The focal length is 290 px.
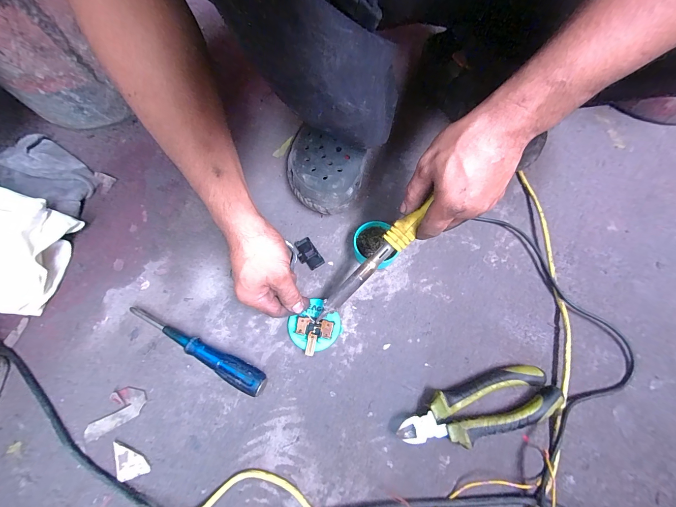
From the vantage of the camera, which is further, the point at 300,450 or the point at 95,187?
the point at 95,187

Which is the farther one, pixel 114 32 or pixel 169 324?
pixel 169 324

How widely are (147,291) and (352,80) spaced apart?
1.183 feet

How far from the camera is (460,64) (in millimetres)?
400

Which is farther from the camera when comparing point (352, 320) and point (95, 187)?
point (95, 187)

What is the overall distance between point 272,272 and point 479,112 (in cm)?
24.2

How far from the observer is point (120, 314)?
375 millimetres

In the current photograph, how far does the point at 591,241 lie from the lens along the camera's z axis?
1.335 ft

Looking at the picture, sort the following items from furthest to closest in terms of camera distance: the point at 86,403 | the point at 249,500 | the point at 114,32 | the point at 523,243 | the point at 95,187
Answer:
1. the point at 95,187
2. the point at 523,243
3. the point at 86,403
4. the point at 249,500
5. the point at 114,32

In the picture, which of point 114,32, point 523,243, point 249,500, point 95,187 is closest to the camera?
point 114,32

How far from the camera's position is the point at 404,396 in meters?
0.337

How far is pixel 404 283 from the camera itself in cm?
38.7

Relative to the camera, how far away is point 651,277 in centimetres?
38.5

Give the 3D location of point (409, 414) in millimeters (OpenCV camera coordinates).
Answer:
(81, 183, 329)

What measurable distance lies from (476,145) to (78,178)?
1.808ft

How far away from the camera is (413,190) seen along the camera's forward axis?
0.962 ft

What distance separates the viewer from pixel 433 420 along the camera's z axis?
12.20 inches

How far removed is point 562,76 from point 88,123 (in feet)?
2.076

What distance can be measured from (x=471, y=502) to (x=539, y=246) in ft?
1.043

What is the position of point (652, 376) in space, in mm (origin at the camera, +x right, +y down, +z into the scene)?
(370, 145, 341)

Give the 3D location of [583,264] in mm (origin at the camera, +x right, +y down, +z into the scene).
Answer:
(332, 15, 392)

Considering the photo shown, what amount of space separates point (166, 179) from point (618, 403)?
0.666 m

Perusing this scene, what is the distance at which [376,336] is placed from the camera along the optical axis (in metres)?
0.362
